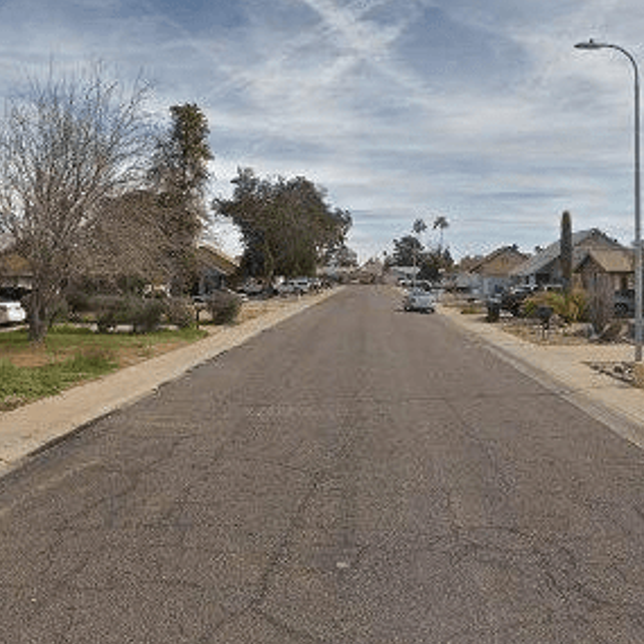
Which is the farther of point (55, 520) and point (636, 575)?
point (55, 520)

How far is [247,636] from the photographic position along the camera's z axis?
5.52 metres

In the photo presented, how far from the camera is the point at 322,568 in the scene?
681 centimetres

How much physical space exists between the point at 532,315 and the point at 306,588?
42091 mm

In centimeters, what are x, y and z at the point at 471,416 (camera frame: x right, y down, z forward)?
(240, 151, 1448)

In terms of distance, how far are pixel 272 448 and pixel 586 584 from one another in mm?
5800

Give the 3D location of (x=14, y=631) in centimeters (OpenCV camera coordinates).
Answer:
(-188, 189, 563)

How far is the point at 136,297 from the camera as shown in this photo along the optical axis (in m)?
38.0

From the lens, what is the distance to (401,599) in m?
6.13

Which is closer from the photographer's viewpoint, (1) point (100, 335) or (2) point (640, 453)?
(2) point (640, 453)

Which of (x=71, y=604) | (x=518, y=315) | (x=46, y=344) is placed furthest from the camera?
(x=518, y=315)

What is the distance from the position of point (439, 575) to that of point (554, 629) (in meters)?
1.18

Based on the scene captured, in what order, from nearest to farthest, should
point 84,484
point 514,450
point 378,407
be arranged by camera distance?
point 84,484
point 514,450
point 378,407

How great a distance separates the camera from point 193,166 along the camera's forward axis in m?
52.8

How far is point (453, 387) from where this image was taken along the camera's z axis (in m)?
18.5

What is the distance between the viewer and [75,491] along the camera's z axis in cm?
953

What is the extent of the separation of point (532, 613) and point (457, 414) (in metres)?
8.83

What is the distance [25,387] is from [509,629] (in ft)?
45.3

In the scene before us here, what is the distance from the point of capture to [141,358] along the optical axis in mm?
25309

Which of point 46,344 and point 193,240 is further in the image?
point 193,240

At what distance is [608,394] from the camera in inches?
701

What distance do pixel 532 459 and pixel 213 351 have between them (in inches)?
699

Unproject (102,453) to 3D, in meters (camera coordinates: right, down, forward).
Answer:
(-2.79, 1.66, 11.64)
